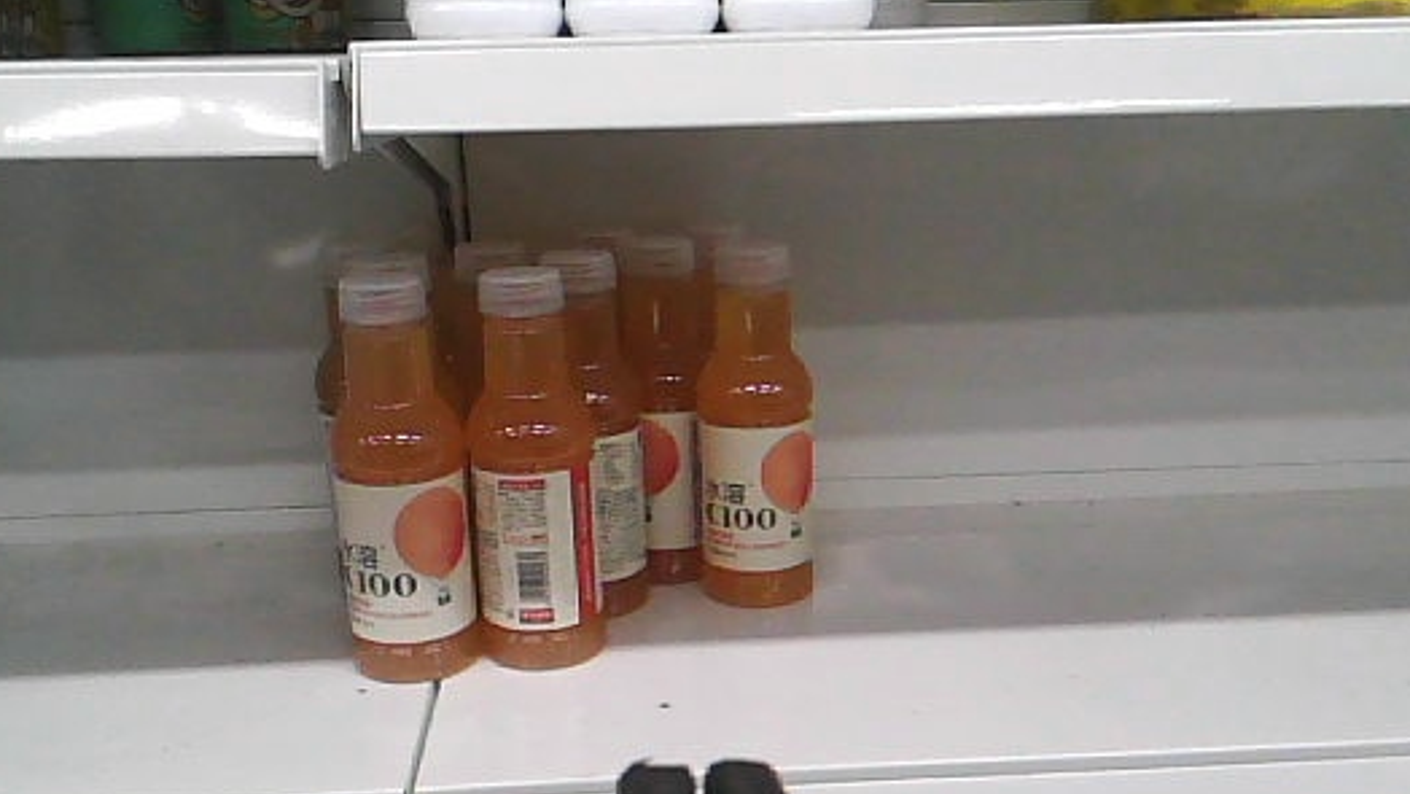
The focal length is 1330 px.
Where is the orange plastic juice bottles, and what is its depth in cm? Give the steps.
Position in the image: (407, 491)
Edge pixels: (386, 266), (413, 682)
Size in the image = √((413 - 386)² + (682 - 266)²) = 417 px
True size ≈ 20.3 cm
Distance = focal length · true size / size in the image = 1330 · 20.3 / 417 = 64.7 cm
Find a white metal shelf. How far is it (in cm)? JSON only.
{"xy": [1048, 736], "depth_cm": 60.5}
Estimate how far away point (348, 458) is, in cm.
63.3
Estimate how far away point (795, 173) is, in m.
0.828
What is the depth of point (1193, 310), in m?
0.871
